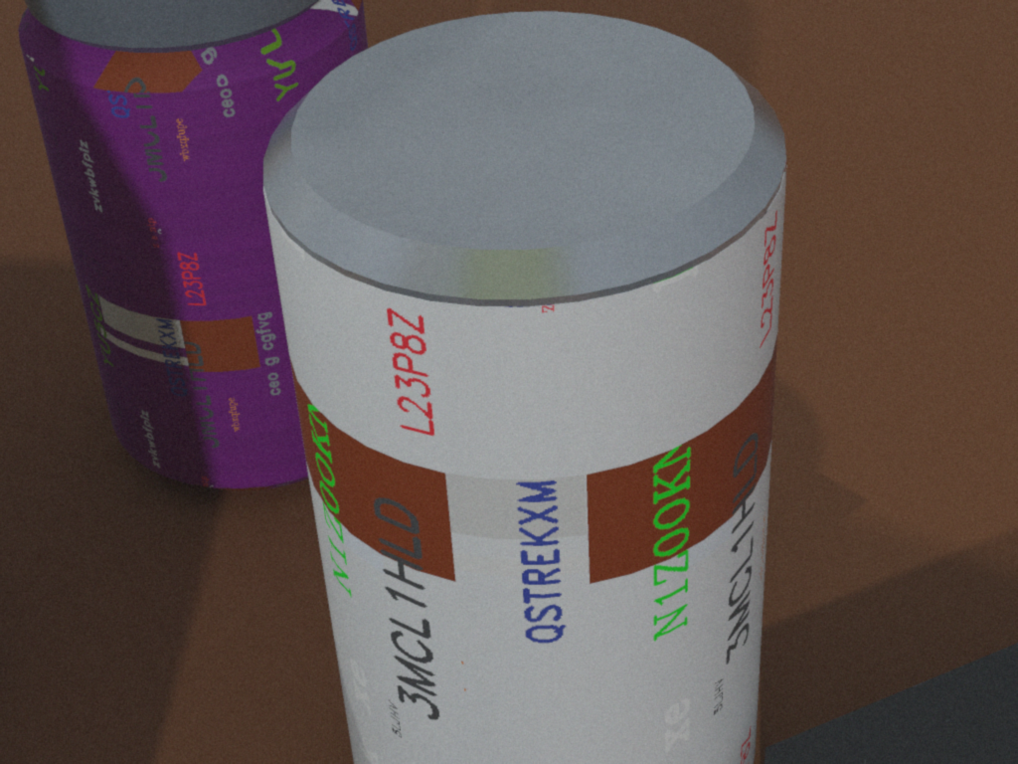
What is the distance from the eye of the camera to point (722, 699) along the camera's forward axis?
0.262 meters

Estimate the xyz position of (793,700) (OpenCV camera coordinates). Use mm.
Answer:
(49, 54, 309)

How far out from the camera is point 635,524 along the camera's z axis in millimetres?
228

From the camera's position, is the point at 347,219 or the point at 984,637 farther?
the point at 984,637

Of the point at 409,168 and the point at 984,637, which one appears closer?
the point at 409,168

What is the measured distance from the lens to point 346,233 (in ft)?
0.690

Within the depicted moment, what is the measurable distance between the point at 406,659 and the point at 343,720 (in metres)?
0.067

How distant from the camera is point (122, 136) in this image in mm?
303

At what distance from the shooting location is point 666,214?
0.208m

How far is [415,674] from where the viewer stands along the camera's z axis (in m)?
0.249

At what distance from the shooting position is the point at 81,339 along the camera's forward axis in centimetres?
40.1

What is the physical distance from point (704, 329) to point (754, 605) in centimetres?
6.2

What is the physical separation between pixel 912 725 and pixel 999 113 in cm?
22.7

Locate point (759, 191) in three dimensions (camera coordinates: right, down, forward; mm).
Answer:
(30, -23, 216)

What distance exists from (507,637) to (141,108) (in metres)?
0.116

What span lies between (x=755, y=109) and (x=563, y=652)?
75 millimetres

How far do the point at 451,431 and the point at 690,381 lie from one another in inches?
1.16

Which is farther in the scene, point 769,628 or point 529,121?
point 769,628

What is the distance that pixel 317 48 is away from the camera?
0.999 ft

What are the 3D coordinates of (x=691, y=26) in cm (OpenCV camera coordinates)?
(5.1, -9.9, 50.1)

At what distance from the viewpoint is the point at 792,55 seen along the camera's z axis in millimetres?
485
